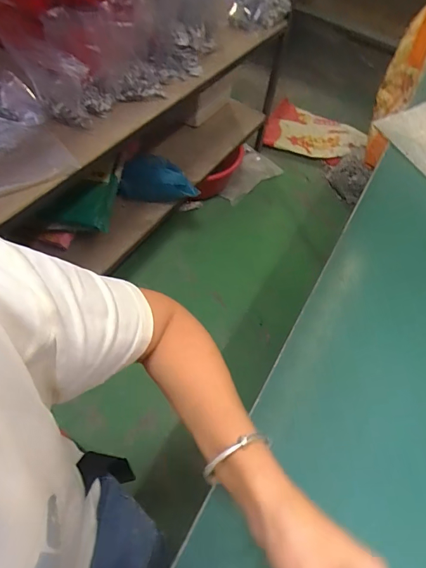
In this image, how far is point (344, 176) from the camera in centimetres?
173.0

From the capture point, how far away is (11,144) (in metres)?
0.859

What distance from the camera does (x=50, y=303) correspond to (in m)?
0.242

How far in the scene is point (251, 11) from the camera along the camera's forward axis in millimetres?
1306

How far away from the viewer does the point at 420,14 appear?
4.393ft

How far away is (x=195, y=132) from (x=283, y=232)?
565 mm

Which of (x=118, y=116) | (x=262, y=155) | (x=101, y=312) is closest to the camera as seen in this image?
(x=101, y=312)

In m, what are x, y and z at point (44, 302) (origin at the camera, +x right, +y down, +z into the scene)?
(-0.103, 0.011, 0.239)

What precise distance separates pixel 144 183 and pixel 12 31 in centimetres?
54.7

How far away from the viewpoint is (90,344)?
285mm

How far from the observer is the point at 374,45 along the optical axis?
7.204 feet

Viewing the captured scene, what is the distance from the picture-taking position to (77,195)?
3.755 ft

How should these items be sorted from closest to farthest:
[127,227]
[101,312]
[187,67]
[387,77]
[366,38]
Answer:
[101,312] → [187,67] → [127,227] → [387,77] → [366,38]

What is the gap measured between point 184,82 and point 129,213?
41.5 centimetres

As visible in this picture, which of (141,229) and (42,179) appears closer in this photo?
(42,179)

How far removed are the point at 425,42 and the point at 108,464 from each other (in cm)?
168.0

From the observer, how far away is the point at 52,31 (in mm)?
804

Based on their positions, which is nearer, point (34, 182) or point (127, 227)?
point (34, 182)

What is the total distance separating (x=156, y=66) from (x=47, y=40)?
322 millimetres

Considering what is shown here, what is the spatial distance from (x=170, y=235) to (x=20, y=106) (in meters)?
0.712

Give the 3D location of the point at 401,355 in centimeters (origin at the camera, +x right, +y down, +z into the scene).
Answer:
(27.6, 10.4, 57.2)

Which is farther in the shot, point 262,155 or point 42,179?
point 262,155

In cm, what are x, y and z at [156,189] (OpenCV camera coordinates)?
(-18.7, -31.3, 129.4)
